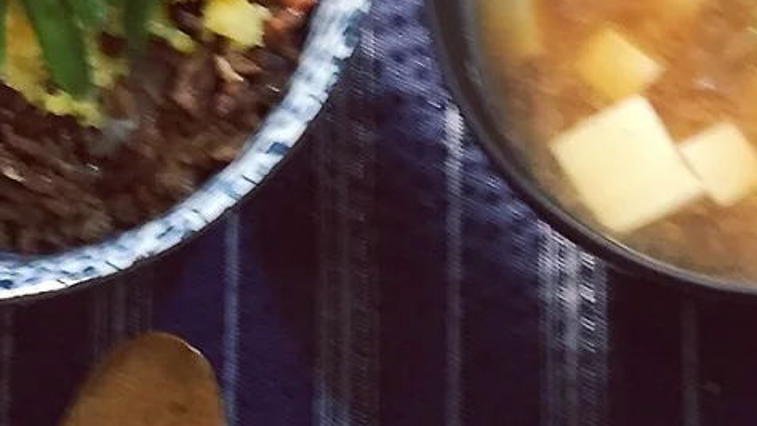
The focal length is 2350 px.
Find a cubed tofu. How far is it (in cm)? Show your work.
Position in the image: (626, 167)
Endpoints: (568, 128), (684, 207)
Apparent size = √((684 - 568)² + (207 - 128)²) = 140 px
Real size ≈ 2.3 cm
Distance = focal length · real size / apparent size = 2350 · 2.3 / 140 = 38.6 cm
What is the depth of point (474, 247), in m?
0.406
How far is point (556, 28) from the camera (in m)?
0.393
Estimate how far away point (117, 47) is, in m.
0.380
